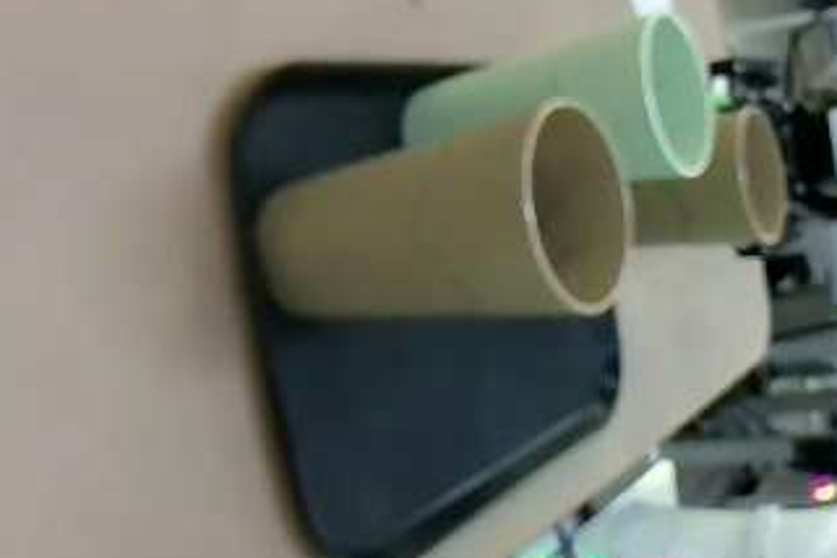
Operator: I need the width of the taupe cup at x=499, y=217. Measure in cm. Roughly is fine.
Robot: 7
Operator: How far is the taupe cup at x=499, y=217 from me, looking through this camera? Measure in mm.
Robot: 350
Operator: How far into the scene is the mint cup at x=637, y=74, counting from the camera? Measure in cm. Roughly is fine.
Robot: 45
